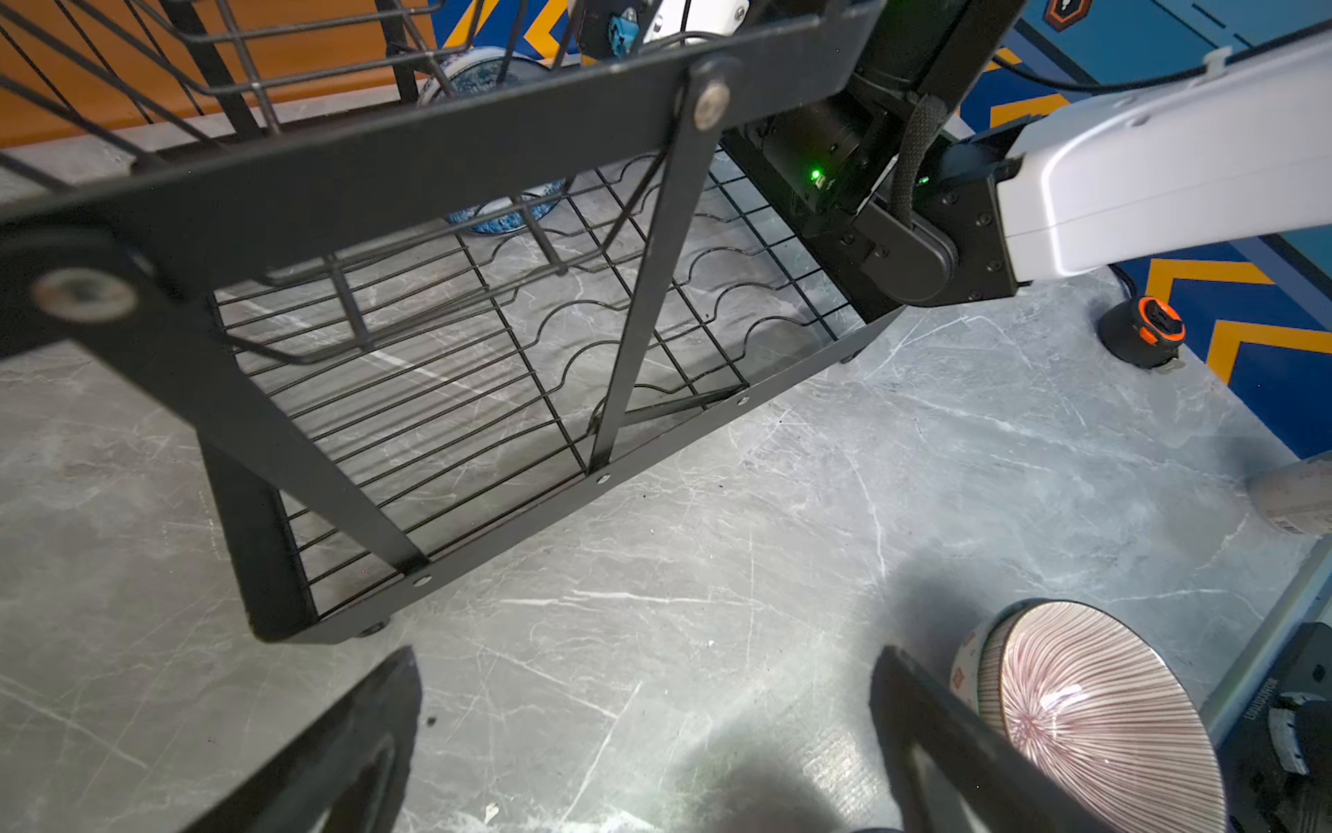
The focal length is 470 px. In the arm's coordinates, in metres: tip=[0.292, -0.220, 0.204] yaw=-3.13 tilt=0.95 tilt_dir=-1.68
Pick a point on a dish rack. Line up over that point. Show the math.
Dish rack: at (423, 380)
Going straight down, the gripper lands at: (584, 671)
Gap right in the picture ≈ -0.117 m
Gap up in the picture ≈ 0.162 m
Picture right, in the arm's axes = (cos(yaw), sin(yaw)) = (cos(-3.13), sin(-3.13)) = (-1.000, -0.012)
Picture up, in the arm's axes = (-sin(yaw), cos(yaw)) = (0.012, -1.000)
Move = gap right · picture right + gap up · picture up = -0.117 · (-1.000, -0.012) + 0.162 · (0.012, -1.000) = (0.119, -0.161) m
Target = tip + move = (0.292, -0.220) + (0.119, -0.161) = (0.411, -0.381) m
Distance to move = √(0.119² + (-0.161)²) = 0.200 m
Lined up before moving (within 0.02 m)? 0.200 ≥ 0.02, so no
